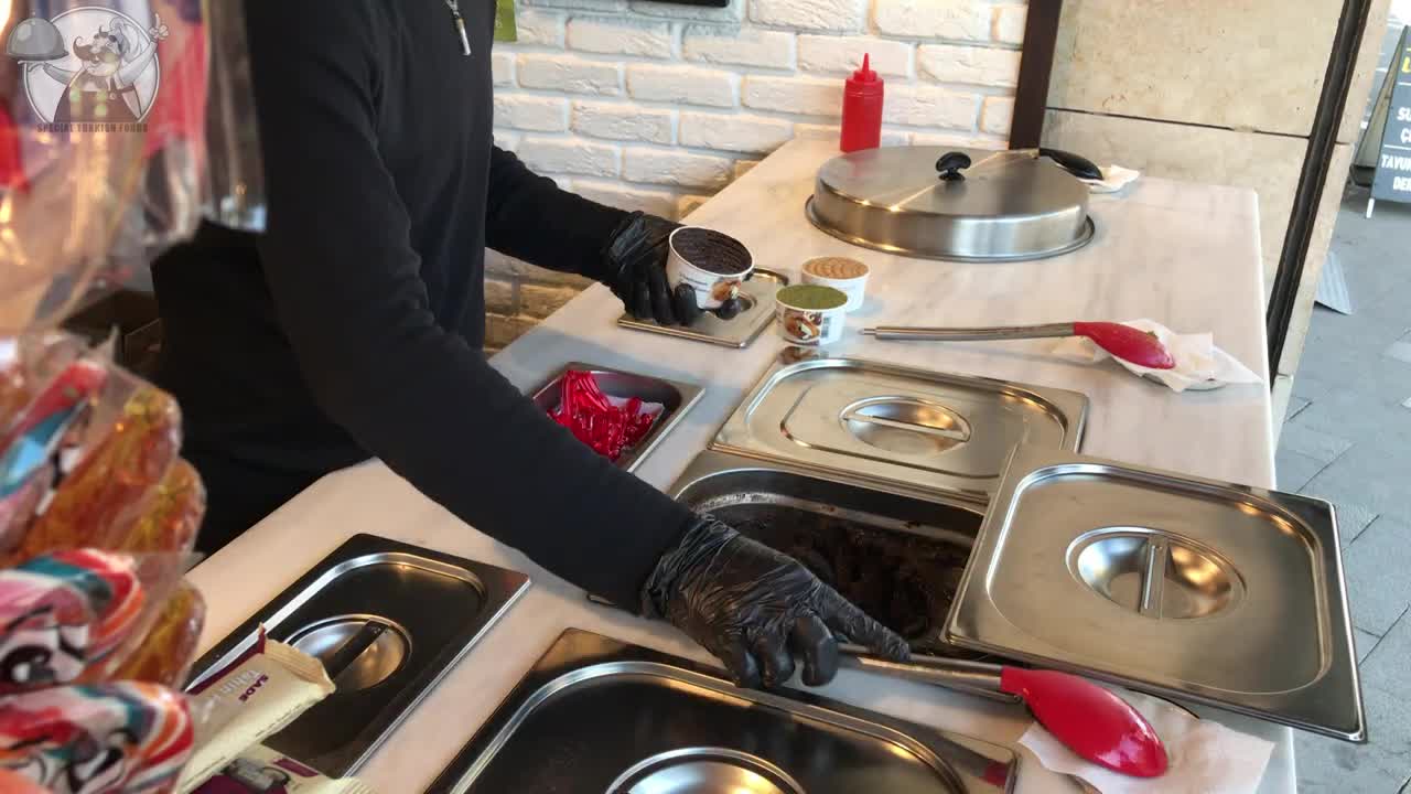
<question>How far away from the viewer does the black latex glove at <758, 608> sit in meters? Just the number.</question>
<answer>1.11</answer>
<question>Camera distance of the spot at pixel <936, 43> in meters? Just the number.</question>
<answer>2.25</answer>
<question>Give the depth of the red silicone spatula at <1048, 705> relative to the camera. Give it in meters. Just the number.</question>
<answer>1.07</answer>
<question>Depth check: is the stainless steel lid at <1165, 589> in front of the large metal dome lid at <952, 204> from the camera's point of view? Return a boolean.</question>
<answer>true</answer>
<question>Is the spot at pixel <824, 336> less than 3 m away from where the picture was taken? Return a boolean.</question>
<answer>true</answer>
